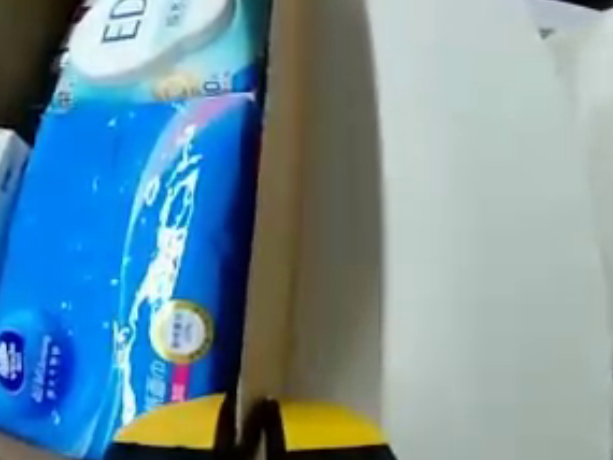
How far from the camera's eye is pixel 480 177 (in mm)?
196

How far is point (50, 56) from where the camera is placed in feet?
0.710

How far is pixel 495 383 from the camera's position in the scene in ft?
0.540

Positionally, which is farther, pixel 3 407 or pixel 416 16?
pixel 416 16

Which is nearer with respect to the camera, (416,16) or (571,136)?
(571,136)

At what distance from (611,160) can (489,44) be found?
92 mm

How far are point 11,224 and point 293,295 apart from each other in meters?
0.116

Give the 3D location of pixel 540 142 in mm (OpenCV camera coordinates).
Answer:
(117, -40, 199)

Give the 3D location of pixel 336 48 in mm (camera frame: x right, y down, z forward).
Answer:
(18, -97, 231)

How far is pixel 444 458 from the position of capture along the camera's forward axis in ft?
0.515

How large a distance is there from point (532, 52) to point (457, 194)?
10.5 cm

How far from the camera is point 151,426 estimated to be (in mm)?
92

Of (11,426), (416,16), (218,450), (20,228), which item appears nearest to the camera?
(218,450)

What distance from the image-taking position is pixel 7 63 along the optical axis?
18.3 centimetres

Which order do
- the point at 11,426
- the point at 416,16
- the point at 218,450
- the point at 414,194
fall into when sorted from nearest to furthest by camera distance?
the point at 218,450 < the point at 11,426 < the point at 414,194 < the point at 416,16

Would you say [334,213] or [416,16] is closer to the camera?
[334,213]

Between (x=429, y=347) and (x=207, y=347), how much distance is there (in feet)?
0.300

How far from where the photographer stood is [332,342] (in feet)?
0.585

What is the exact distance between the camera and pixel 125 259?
135 mm

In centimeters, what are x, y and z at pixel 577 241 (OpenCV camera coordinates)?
(12.4, 0.7, 18.0)

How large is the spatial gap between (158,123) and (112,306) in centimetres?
6.8

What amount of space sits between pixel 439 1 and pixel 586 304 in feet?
0.603

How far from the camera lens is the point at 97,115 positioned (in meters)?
0.159
